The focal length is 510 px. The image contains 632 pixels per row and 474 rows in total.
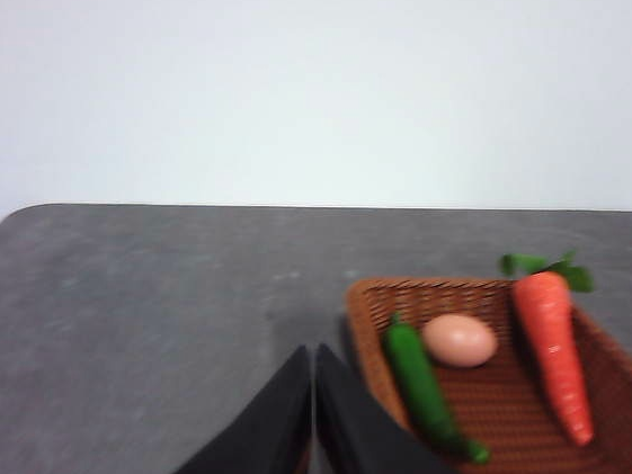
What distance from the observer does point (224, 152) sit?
0.715 meters

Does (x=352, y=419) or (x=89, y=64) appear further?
(x=89, y=64)

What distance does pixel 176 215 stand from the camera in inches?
27.90

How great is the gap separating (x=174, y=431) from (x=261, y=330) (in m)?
0.134

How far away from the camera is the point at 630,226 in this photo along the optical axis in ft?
2.477

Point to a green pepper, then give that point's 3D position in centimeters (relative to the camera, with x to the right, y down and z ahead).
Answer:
(424, 387), at (7.7, 10.8, 36.8)

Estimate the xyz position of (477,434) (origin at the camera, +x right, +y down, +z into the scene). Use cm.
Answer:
(11.4, 14.0, 36.4)

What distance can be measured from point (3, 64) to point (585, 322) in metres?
0.706

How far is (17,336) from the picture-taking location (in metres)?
0.454

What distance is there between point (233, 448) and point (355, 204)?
27.53 inches

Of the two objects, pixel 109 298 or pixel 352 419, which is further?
pixel 109 298

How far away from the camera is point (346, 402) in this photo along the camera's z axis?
9.2 centimetres

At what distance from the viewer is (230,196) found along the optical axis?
2.438ft

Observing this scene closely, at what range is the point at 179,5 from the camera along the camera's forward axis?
2.073 feet

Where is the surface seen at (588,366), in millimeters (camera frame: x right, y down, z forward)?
(205, 98, 388)

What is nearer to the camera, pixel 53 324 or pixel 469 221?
pixel 53 324

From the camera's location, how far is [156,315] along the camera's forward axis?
1.620 ft

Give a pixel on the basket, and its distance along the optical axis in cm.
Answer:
(429, 287), 45.3 cm

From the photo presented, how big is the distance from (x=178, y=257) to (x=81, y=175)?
22.3 centimetres
